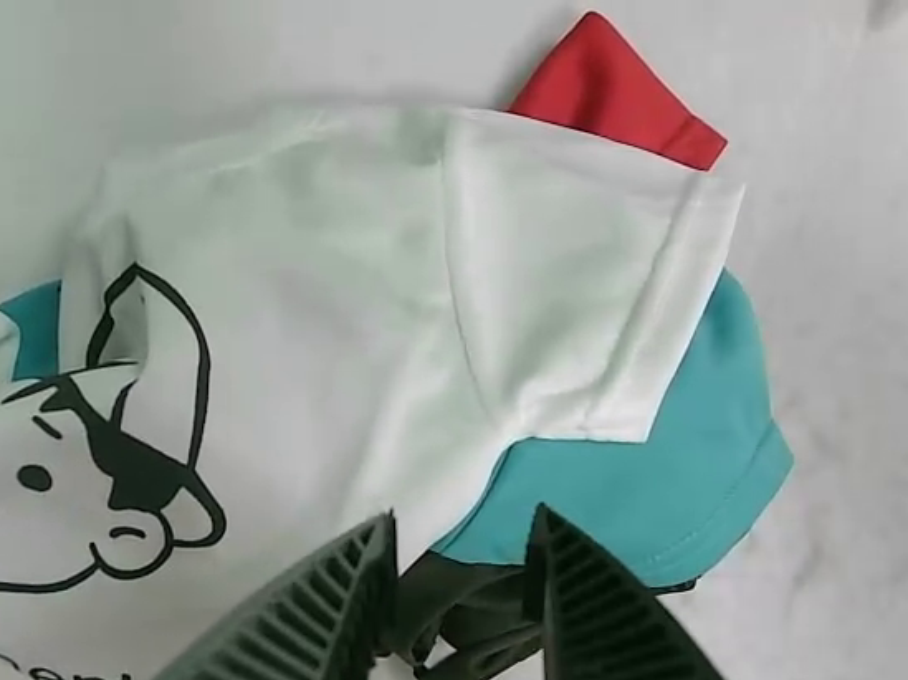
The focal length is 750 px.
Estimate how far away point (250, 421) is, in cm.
19.8
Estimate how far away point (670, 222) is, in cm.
23.3
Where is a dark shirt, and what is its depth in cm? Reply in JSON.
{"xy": [463, 637], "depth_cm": 25.8}
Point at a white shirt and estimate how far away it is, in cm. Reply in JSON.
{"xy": [323, 300], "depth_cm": 21.1}
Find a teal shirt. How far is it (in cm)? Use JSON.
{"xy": [654, 480], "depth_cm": 21.3}
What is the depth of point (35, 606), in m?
0.222
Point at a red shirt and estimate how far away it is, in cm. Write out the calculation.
Location: (614, 81)
Edge pixels: (544, 56), (712, 168)
Apparent size = √((712 - 544)² + (168 - 56)²) = 202 px
True size ≈ 7.2 cm
Distance = focal length × true size / apparent size = 750 × 7.2 / 202 = 26.7 cm
